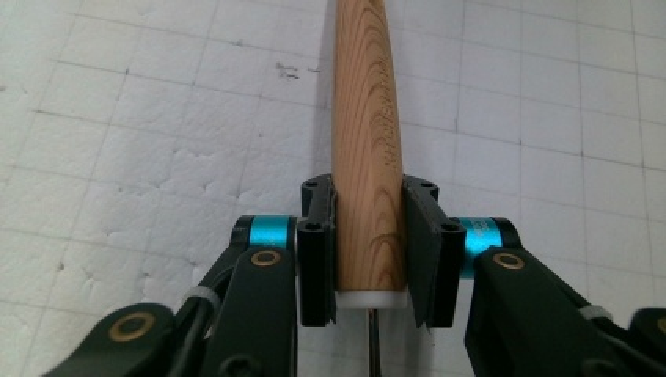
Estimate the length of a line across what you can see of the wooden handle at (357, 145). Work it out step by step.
True size: about 1.7 cm
Edge pixels: (332, 146), (400, 144)
Apparent size = sqrt((400 - 332)^2 + (146 - 144)^2) = 68 px
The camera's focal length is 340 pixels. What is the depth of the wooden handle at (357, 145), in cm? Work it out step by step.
Depth = focal length * true size / apparent size = 340 * 1.7 / 68 = 8.5 cm
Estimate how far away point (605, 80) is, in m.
0.134
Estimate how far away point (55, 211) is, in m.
0.107
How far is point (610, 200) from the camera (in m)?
0.122
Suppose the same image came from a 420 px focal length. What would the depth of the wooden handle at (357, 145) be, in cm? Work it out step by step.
Depth = focal length * true size / apparent size = 420 * 1.7 / 68 = 10.5 cm
